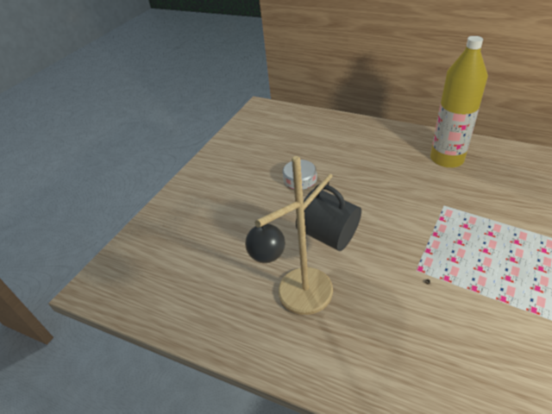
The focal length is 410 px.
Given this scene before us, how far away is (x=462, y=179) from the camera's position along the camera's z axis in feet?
3.237

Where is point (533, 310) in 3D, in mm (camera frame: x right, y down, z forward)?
(465, 188, 713)

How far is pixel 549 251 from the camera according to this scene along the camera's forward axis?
0.804 meters

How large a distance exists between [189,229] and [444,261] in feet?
1.825

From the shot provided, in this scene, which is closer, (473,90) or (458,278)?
(458,278)

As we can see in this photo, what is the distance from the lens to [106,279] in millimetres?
869

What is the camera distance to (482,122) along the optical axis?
4.026 feet

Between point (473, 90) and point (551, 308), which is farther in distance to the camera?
point (473, 90)

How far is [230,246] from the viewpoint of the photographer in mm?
901

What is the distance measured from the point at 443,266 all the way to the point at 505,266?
4.80 inches

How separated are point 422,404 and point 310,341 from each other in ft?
0.673

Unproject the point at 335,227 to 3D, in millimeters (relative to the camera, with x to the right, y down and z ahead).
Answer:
(104, 35, 708)

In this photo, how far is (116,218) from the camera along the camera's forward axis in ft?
7.668

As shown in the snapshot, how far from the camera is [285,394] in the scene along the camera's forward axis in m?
0.658

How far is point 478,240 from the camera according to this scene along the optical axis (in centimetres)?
84.4

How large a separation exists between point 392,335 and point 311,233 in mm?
229
